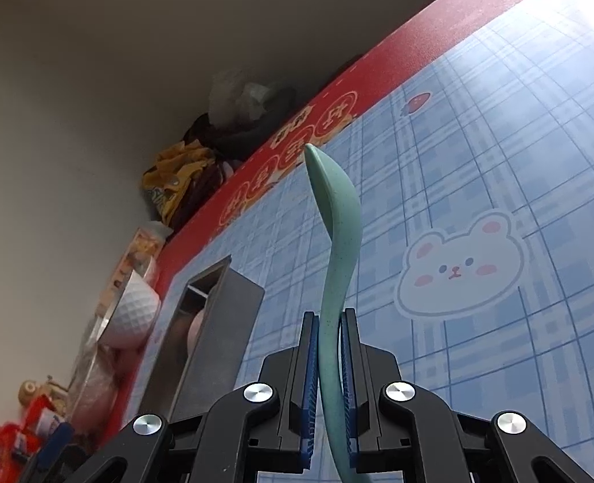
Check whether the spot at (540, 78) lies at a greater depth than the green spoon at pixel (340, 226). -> yes
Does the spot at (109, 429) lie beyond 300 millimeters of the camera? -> yes
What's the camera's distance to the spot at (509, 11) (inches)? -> 8.8 inches
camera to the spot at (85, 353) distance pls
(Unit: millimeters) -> 563 millimeters
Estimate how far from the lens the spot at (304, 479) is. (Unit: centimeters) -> 14.2 centimeters
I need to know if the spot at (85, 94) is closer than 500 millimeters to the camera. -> no
